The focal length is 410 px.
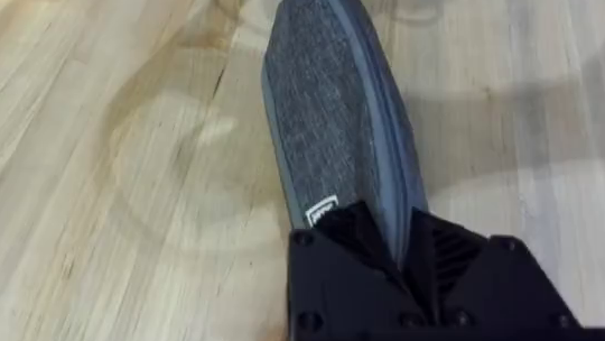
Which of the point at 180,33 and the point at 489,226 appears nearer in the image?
the point at 489,226

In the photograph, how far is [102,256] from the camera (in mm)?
259

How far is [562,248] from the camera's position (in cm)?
26.3

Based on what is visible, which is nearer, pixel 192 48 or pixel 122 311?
pixel 122 311

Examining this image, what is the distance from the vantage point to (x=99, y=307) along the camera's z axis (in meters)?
0.243

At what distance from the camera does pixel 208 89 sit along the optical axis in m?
0.327

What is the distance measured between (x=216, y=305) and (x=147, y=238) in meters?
0.067

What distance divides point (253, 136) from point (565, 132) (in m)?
0.226

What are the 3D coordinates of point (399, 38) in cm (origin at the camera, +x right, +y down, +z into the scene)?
(8.1, -11.1, 35.2)

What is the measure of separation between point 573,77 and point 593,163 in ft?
0.252

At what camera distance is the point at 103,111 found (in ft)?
1.038

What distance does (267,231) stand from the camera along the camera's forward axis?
0.268 metres

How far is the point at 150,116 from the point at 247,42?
0.105 metres

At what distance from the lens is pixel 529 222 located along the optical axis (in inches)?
10.70

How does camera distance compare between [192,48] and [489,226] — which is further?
[192,48]

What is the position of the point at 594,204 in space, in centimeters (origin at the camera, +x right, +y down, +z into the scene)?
(19.2, 2.3, 27.8)

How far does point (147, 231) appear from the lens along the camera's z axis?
0.878 feet
